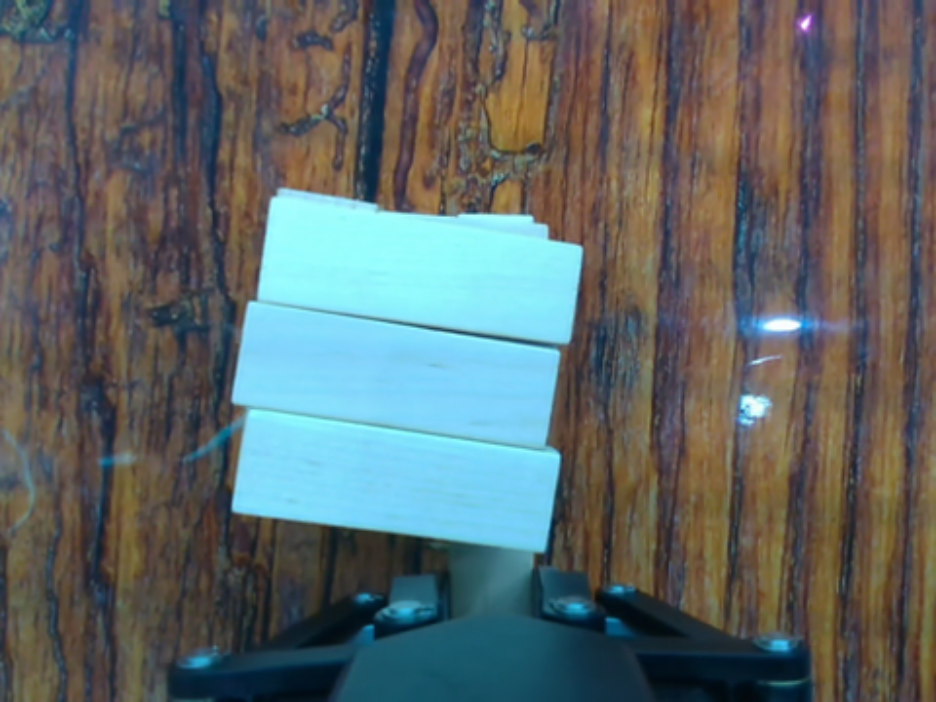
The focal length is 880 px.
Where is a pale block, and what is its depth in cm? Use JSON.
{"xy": [336, 474], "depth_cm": 21.0}
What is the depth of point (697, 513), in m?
0.31
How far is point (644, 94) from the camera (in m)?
0.30
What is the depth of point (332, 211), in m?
0.21
